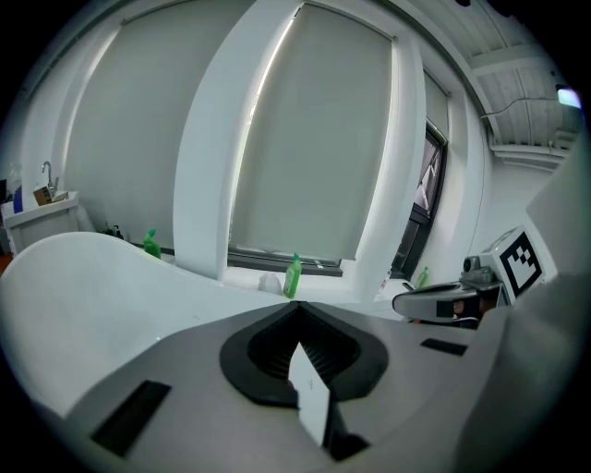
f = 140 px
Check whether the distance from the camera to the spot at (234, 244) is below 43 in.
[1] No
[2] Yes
2
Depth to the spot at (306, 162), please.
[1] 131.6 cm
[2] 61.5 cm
2
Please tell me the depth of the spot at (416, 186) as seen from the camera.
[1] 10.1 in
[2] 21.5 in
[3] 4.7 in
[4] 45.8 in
2
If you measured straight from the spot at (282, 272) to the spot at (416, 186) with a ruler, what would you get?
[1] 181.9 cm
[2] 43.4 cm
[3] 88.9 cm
3
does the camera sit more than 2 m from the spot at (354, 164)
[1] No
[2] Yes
1
